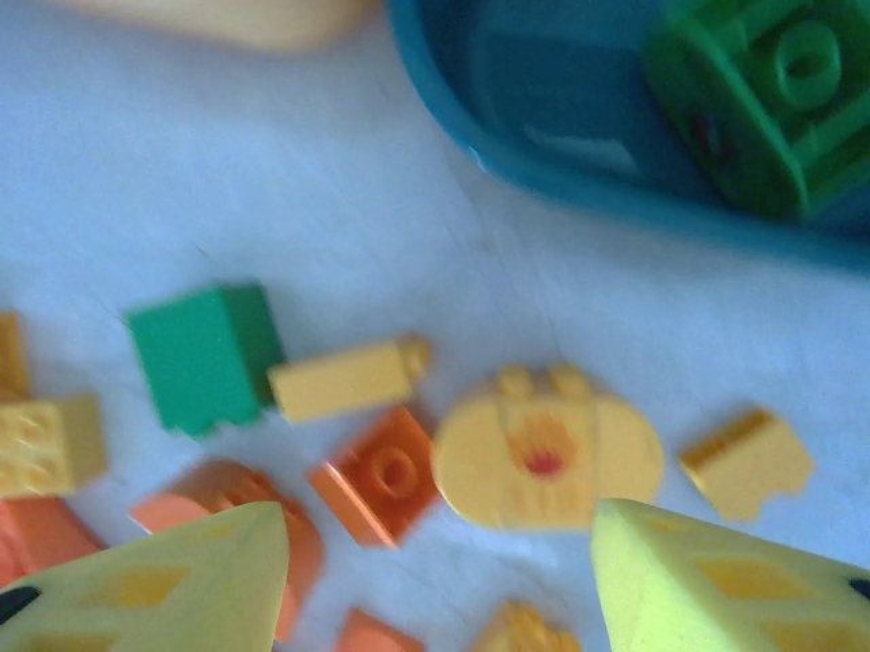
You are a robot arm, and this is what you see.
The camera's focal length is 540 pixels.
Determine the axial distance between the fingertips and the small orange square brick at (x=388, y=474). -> It's 0.060 meters.
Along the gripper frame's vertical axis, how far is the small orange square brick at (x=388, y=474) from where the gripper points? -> It's 0.041 meters down.
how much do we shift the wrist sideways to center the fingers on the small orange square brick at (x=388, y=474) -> I'd say 0.014 meters left.
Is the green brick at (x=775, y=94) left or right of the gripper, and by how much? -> Maybe 0.078 meters right.
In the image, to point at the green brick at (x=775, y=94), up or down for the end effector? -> Up.
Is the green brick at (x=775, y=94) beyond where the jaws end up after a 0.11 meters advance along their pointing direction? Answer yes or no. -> No.
